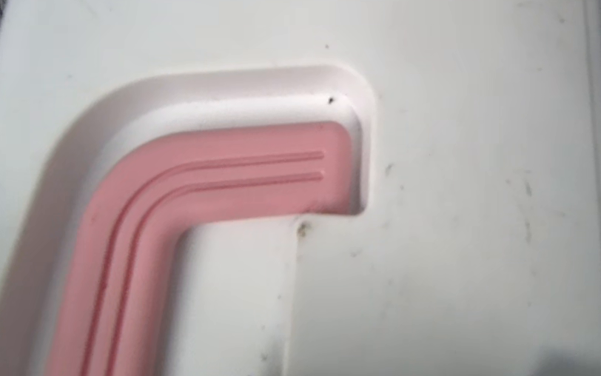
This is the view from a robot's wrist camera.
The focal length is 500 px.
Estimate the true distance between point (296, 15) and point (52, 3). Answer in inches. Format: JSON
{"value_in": 2.0}
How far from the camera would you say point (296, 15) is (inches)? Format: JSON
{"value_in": 4.3}
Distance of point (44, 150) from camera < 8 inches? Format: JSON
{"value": true}
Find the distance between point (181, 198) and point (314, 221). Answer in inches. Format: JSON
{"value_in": 1.1}
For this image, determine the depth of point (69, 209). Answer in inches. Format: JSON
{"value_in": 4.2}
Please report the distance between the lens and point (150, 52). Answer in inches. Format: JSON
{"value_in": 4.2}
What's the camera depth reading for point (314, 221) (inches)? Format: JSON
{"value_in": 3.9}
